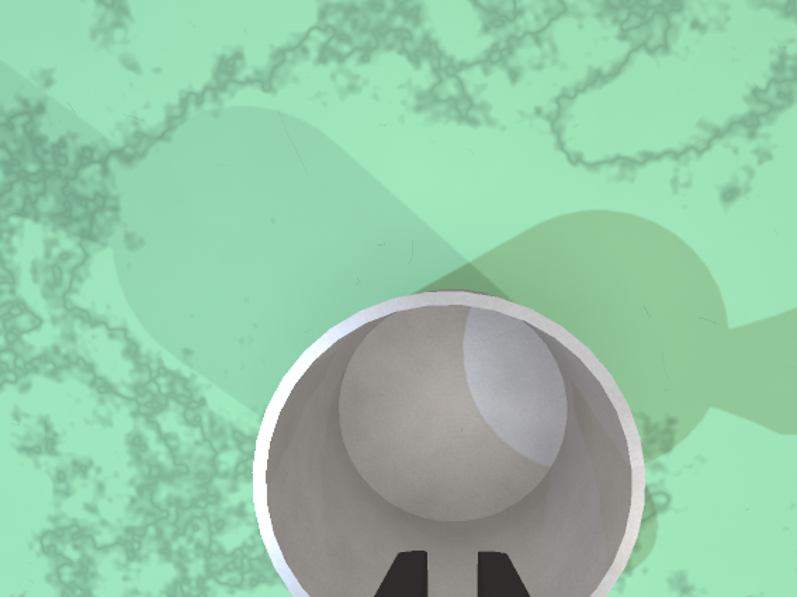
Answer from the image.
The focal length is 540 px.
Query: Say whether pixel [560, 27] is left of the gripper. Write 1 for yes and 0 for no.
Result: 0
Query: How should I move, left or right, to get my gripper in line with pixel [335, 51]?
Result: Left
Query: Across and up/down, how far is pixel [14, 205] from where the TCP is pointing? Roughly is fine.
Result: 6 inches to the left, 2 inches up
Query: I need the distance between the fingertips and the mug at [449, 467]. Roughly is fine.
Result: 4 inches
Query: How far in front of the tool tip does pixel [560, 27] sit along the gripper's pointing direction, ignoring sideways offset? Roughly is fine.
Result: 5 inches
